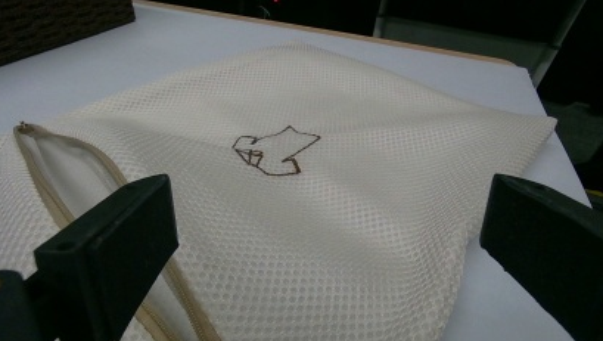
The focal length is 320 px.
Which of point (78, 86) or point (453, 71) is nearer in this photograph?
point (78, 86)

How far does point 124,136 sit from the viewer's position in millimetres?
204

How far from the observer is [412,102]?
0.977 feet

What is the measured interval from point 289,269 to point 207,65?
24.2cm

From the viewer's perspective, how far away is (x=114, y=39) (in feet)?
1.334

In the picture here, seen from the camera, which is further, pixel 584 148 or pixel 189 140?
pixel 584 148

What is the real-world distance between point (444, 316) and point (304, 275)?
6.5 centimetres

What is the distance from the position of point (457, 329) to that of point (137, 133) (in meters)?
0.221

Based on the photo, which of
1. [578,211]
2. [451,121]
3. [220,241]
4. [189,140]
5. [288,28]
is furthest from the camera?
[288,28]

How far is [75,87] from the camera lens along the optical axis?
1.003 ft

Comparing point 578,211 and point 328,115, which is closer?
point 578,211

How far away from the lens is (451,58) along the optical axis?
41.3 centimetres

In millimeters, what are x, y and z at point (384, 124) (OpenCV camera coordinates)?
(67, -37, 260)

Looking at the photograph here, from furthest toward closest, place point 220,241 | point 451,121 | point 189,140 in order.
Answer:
point 451,121, point 189,140, point 220,241

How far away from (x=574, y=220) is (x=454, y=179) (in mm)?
150

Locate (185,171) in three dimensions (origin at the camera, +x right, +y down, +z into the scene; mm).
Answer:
(-69, 1, 190)

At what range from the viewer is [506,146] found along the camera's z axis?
0.752 ft

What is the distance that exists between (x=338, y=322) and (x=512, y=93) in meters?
0.325

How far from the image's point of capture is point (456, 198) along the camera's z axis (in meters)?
0.197

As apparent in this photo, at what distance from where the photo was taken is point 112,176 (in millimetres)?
178

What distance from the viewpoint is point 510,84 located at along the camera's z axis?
1.171 ft

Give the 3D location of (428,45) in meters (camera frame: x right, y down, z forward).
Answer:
(0.608, -0.602, 1.540)

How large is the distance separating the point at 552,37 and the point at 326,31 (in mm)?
1353
